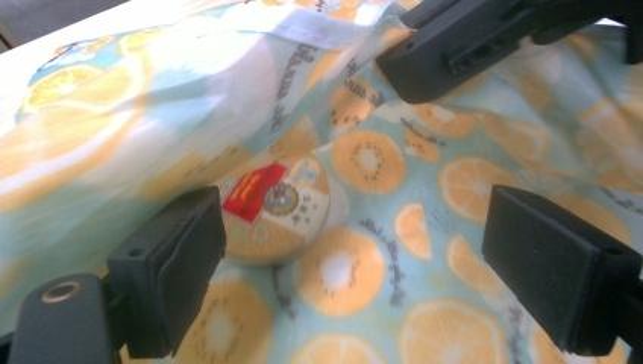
Q1. The surface at (443, 144) or the surface at (182, 144), which one's closer?
A1. The surface at (182, 144) is nearer the lens.

Q2. How far off is the surface at (311, 43) from whoever took this picture?
A2. 8.5 cm.

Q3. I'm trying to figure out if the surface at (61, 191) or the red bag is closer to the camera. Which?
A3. I don't see the red bag anywhere in the frame.

